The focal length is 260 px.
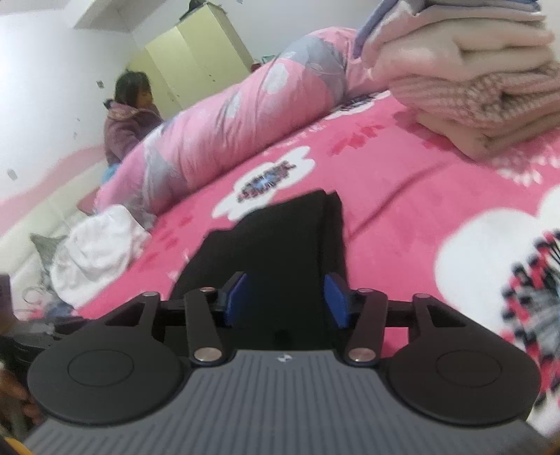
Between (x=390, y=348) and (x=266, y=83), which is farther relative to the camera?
(x=266, y=83)

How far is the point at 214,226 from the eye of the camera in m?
0.484

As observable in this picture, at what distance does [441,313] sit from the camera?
2.85 inches

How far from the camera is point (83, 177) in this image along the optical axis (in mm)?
1330

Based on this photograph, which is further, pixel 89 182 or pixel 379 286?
pixel 89 182

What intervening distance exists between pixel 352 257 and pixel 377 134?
0.327 metres

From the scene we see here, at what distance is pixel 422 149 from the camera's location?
0.336 meters

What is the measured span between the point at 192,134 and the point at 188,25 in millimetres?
1869

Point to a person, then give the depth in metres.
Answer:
(129, 118), 0.989 metres

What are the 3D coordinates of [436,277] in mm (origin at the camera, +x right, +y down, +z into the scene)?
(109, 44, 162)

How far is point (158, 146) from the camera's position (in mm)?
752

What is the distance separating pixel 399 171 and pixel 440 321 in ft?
0.917

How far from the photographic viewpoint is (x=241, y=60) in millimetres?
1938

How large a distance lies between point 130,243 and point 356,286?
1.967 ft

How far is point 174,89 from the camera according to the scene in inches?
80.97

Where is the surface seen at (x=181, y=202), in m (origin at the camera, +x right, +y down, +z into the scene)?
(-0.339, -0.045, 0.798)

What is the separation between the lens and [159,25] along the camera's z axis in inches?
81.22

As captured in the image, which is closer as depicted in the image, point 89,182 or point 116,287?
point 116,287
